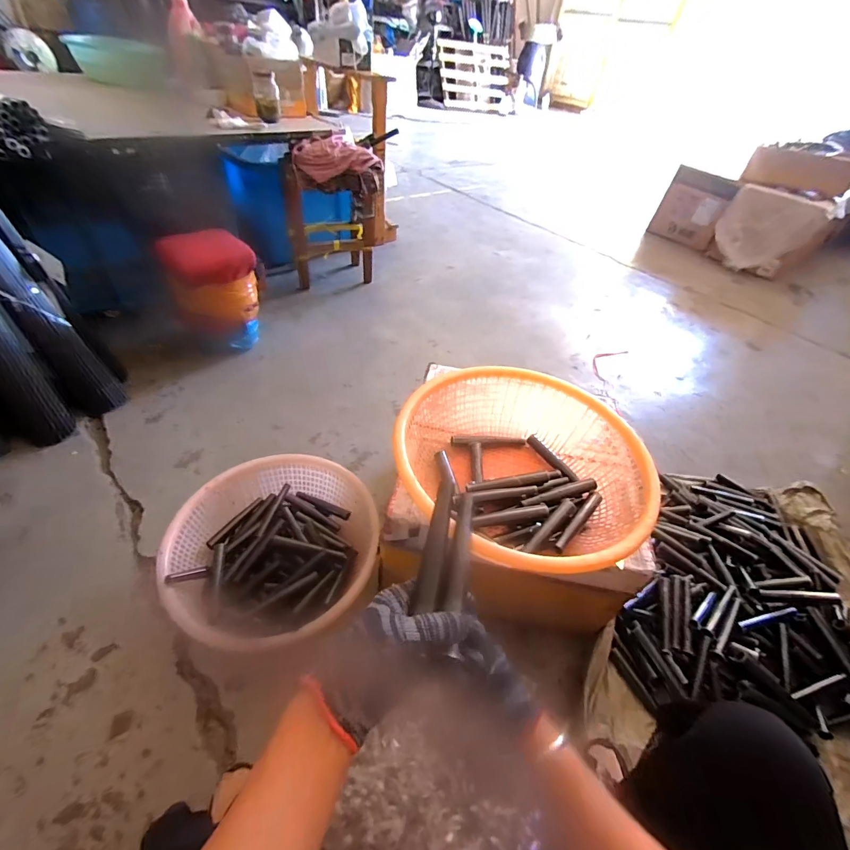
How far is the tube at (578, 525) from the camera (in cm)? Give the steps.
Edges: (599, 493), (557, 550)
Physical span ≈ 11.5 cm
Span in pixels = √((599 − 557)² + (550 − 493)²) = 71 px
Focal length ≈ 390 px
Distance from the camera = focal length × physical span / span in pixels = 390 × 11.5 / 71 = 63.2 cm
